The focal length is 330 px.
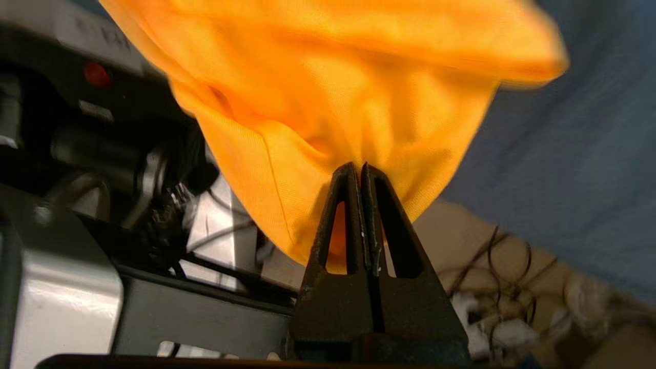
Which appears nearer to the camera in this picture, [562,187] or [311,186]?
[311,186]

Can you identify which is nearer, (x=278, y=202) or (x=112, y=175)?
(x=278, y=202)

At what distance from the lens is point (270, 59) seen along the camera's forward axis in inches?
4.52

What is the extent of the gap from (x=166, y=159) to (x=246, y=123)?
1.318ft

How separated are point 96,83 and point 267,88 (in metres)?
0.42

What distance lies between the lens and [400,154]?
0.392ft

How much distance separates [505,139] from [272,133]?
0.371 feet

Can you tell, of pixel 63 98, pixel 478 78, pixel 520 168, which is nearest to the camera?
pixel 478 78

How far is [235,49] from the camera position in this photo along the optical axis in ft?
0.38

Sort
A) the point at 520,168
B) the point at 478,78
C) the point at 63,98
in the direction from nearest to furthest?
1. the point at 478,78
2. the point at 520,168
3. the point at 63,98

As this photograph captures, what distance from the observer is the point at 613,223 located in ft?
0.61

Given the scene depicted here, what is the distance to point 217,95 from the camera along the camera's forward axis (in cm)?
12.3

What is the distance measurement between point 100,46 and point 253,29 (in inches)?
16.01

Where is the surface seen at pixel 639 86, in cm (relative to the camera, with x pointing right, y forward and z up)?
(12.6, 13.3, 4.1)

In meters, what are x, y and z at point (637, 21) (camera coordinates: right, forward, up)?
(0.113, 0.120, 0.061)

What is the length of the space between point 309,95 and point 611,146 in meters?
0.14

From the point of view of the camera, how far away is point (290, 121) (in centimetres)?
12.2

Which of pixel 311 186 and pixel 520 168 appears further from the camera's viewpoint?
pixel 520 168

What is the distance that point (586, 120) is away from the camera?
144 mm

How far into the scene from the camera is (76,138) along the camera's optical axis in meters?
0.46

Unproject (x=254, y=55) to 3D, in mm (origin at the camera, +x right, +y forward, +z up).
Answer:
(-26, 115, 46)

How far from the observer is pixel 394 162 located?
0.395ft

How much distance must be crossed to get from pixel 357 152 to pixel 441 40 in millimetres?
46
